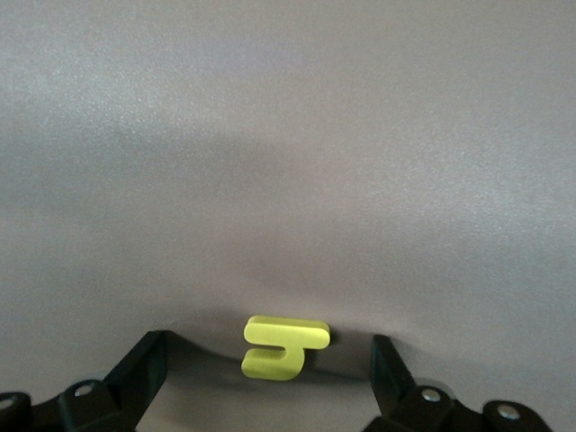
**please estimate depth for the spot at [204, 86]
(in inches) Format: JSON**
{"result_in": 5.2}

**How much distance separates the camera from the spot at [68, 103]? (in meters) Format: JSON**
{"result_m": 0.134}

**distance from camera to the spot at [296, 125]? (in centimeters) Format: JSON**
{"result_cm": 13.2}

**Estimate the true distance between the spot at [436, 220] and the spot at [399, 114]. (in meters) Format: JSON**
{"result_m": 0.043}

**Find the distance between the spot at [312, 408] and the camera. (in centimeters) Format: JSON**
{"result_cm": 14.6}

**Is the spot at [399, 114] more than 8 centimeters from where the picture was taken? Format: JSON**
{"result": true}

